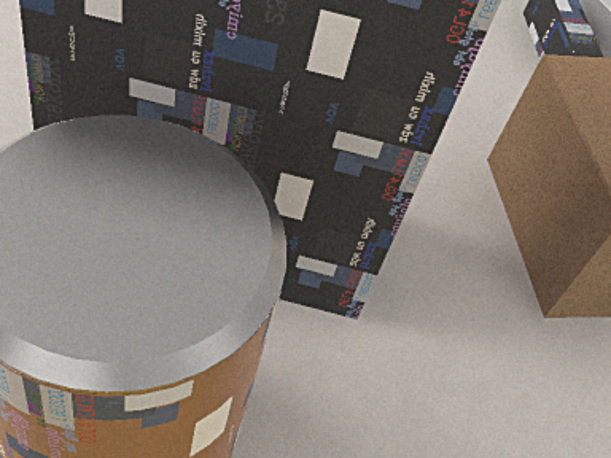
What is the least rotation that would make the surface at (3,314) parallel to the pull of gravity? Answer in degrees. 89
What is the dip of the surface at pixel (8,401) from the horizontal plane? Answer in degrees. 90
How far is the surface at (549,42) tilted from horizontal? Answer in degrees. 90
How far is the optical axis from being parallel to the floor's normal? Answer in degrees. 39
